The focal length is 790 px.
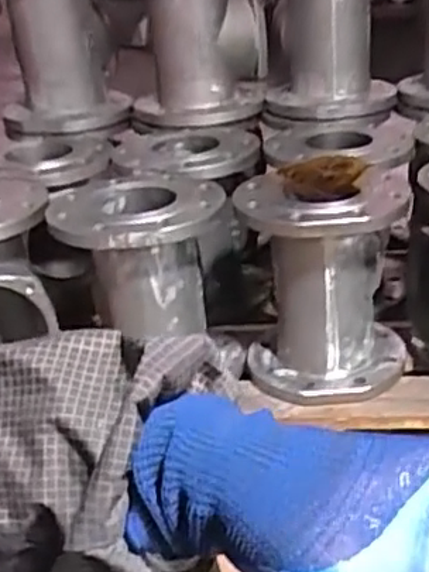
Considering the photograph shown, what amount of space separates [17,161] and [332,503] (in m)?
1.058

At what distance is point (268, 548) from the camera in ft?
0.772

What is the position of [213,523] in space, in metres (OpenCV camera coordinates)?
(-0.001, 0.077, 0.252)

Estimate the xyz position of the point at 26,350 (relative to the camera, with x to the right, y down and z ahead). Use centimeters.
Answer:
(-6.8, 2.4, 29.7)

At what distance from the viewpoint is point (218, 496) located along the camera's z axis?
25.3cm

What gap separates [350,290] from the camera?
979mm

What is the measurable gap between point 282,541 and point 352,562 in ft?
0.076

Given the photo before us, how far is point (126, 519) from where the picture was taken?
263 mm

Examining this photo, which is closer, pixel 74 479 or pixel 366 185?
pixel 74 479

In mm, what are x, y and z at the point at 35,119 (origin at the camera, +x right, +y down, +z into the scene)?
(-283, -260, 1381)

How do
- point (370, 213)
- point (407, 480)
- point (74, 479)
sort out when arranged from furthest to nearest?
point (370, 213) → point (74, 479) → point (407, 480)

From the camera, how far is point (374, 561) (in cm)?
22.3

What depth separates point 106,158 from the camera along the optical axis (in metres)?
1.217

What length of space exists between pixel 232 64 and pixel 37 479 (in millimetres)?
1181

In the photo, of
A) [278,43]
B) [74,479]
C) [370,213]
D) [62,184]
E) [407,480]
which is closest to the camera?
[407,480]

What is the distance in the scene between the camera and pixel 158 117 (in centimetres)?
131.8

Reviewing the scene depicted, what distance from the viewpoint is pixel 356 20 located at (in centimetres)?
128.0

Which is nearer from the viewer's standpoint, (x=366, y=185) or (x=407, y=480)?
(x=407, y=480)

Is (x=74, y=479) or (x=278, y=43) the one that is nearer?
(x=74, y=479)

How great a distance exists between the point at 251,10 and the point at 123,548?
1.146m

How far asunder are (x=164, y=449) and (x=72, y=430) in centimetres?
3.6

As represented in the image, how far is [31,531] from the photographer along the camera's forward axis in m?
0.281

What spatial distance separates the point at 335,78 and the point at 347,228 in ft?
1.483
